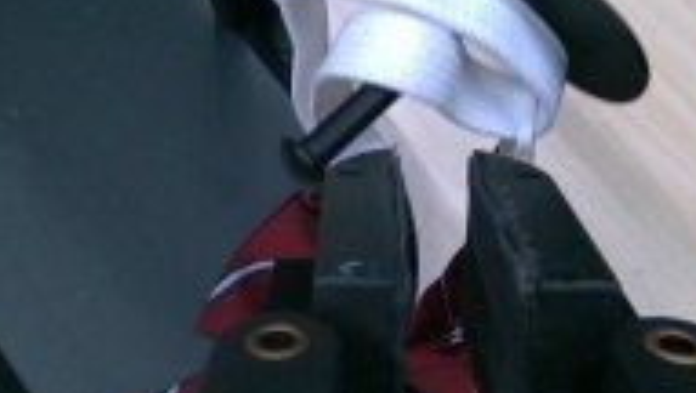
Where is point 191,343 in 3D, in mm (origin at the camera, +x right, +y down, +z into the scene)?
(-52, 49, 268)

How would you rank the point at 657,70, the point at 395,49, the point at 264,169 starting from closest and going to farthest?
the point at 395,49
the point at 264,169
the point at 657,70

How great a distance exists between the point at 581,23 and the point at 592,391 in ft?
0.140

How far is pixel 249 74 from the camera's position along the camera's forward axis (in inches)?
11.50

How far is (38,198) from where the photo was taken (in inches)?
10.93

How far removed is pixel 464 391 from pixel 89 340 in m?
0.128

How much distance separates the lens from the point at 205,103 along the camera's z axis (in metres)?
0.289

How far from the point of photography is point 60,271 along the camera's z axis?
272 millimetres

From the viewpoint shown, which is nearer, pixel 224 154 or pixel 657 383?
pixel 657 383

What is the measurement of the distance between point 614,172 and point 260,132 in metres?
0.132

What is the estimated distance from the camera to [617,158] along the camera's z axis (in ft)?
0.971

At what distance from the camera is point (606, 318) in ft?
0.244

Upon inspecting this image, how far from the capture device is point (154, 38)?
0.965 ft

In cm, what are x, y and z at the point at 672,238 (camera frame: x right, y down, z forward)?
(11.9, 1.5, 28.9)

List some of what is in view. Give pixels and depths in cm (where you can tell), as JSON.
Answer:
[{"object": "peg", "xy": [337, 129], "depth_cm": 8.7}, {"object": "red bow", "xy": [260, 260]}]

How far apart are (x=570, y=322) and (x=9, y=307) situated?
0.238 m

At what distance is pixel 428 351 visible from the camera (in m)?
0.226

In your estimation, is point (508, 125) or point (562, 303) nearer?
point (562, 303)
